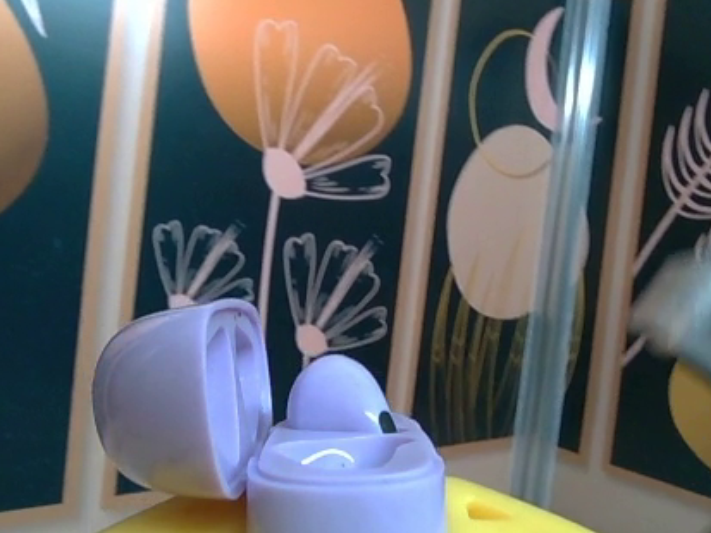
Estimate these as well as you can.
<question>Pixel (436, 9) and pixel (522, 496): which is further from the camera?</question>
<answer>Pixel (522, 496).</answer>
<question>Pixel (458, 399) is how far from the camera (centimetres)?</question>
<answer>Approx. 85.5 cm.</answer>
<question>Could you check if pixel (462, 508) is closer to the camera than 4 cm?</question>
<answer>No.</answer>
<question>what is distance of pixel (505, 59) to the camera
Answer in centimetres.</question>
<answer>Approx. 85.0 cm.</answer>
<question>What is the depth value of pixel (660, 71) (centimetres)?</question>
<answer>Approx. 85.5 cm.</answer>
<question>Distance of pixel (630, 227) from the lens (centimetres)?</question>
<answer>Approx. 87.2 cm.</answer>
